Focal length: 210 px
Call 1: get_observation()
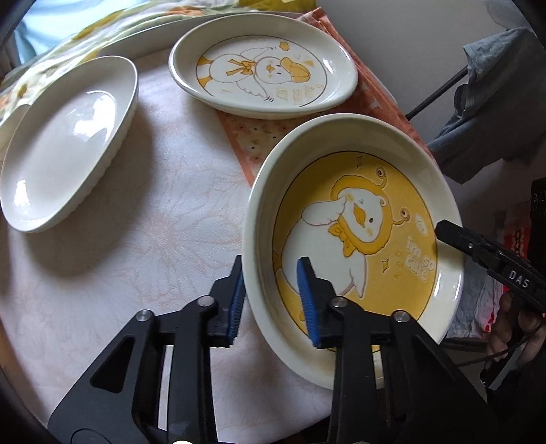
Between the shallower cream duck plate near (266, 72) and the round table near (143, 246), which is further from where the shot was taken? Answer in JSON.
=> {"value": "shallower cream duck plate"}
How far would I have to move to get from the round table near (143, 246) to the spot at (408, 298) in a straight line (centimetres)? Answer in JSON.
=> {"value_cm": 19.6}
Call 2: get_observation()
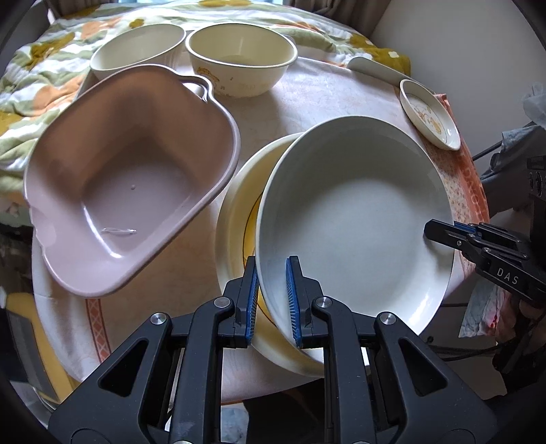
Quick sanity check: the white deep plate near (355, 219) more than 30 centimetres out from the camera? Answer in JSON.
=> {"value": false}
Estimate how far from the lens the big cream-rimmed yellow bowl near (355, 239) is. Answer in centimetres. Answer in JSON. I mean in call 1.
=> {"value_cm": 14.0}
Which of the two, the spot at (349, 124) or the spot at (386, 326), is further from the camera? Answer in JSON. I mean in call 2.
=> {"value": "spot at (349, 124)"}
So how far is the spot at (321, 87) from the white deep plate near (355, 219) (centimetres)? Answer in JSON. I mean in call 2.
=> {"value_cm": 20.1}
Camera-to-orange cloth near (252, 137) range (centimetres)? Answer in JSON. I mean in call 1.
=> {"value_cm": 15.5}
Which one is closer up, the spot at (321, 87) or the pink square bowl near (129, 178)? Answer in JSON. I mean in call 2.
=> {"value": "pink square bowl near (129, 178)"}
